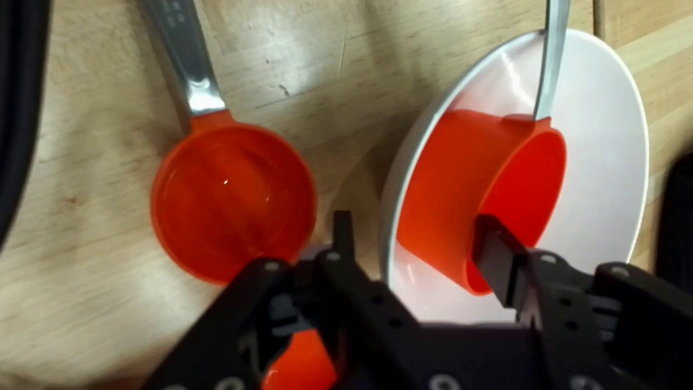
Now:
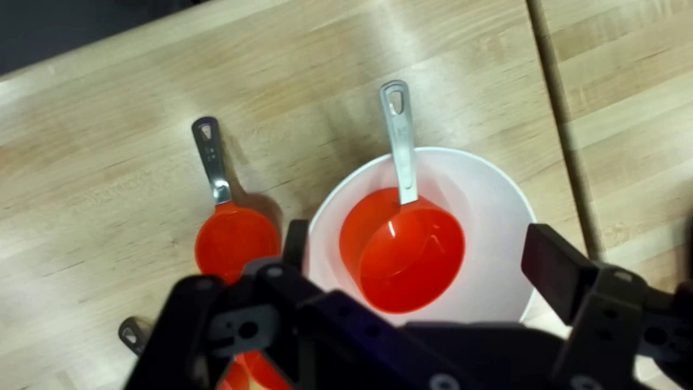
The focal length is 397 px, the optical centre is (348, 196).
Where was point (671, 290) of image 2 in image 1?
[649, 243]
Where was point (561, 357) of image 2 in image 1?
on the gripper
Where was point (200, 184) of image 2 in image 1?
[138, 82]
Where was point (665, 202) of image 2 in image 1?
[657, 153]
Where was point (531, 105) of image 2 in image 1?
[580, 25]
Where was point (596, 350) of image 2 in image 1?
on the gripper
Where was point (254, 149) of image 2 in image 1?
[246, 27]
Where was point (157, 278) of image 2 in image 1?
[36, 275]
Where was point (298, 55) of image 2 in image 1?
out of view
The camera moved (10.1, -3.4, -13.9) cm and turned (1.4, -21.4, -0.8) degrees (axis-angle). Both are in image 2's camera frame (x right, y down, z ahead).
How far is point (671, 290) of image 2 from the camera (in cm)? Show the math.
In image 1: (649, 243)
Lens distortion: small
Without the rotation = (649, 243) rotated by (-1.4, 21.4, 0.8) degrees = (999, 288)
Shift in x = 999 - 671 = 328 px
Pixels from centre = 999 - 348 = 651 px
Depth = (focal length * move right - pixels from centre * move ahead) / shift = (397 * 10.1 - 651 * (-13.9)) / 328 = (4009.7 - (-9048.9)) / 328 = 13058.6 / 328 = 39.8 cm
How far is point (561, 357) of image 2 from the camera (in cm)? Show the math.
In image 1: it moves with the camera, so can't triangulate
Estimated depth ≈ 7.7 cm
